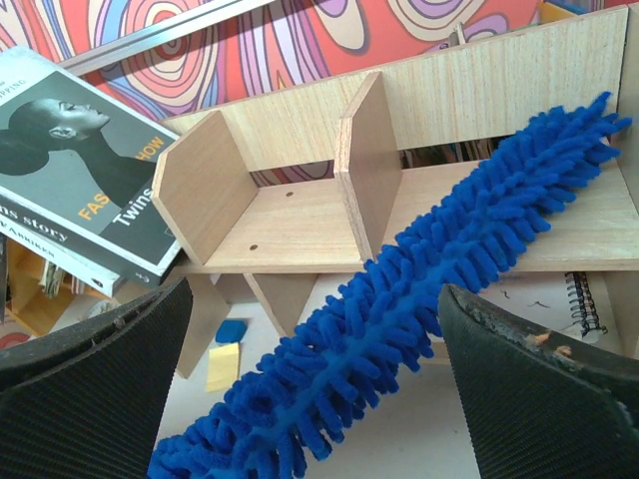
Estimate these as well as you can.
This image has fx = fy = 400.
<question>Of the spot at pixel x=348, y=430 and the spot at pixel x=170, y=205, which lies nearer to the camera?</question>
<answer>The spot at pixel x=170, y=205.</answer>
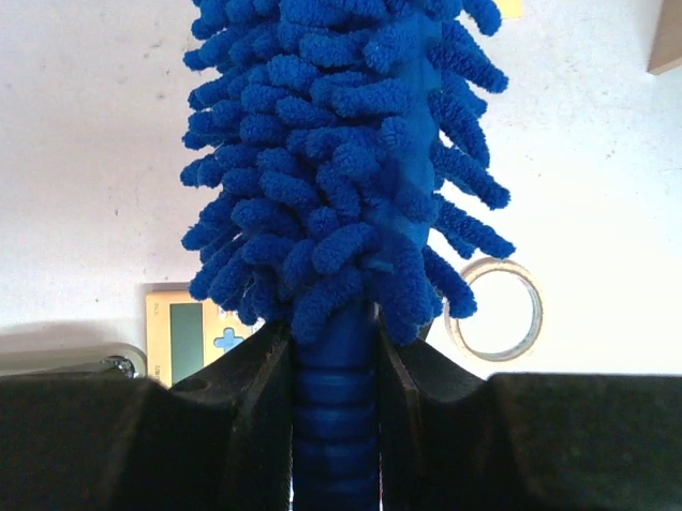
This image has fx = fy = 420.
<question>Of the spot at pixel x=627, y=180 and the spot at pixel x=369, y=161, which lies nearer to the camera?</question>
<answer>The spot at pixel x=369, y=161.</answer>
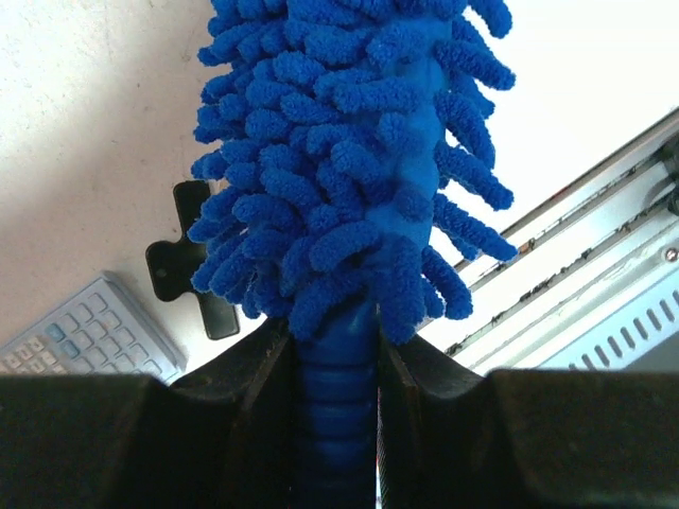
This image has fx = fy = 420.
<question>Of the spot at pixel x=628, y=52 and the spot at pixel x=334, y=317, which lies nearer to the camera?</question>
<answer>The spot at pixel x=334, y=317.</answer>
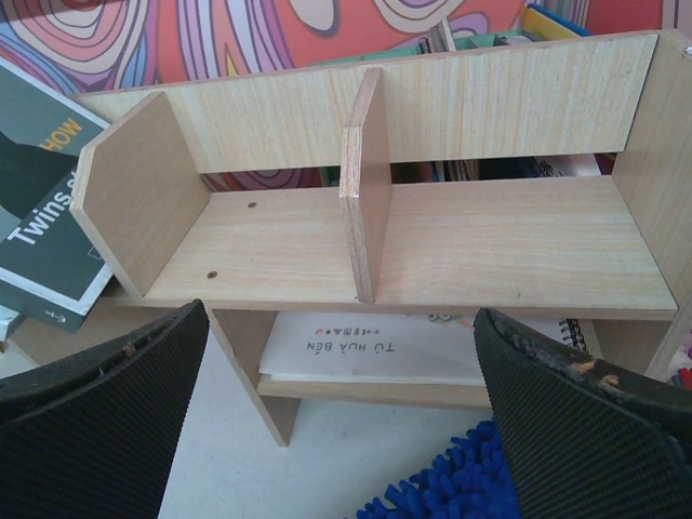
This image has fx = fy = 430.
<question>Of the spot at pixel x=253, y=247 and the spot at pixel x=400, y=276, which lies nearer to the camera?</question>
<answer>The spot at pixel x=400, y=276.</answer>
